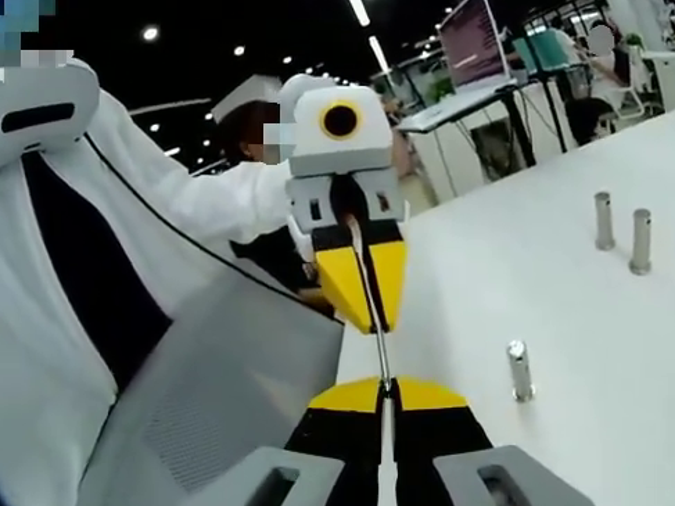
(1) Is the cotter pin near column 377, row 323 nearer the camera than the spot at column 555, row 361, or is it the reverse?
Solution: Closer: the cotter pin near column 377, row 323
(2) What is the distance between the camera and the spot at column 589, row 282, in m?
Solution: It's about 0.212 metres away.
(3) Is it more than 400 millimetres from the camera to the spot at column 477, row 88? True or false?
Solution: True.
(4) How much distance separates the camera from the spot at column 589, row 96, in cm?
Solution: The spot at column 589, row 96 sits about 131.0 centimetres away.
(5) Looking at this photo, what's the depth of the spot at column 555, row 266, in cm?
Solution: It's about 26.1 centimetres away.
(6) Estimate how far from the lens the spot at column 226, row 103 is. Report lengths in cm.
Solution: It's about 400.0 centimetres away.
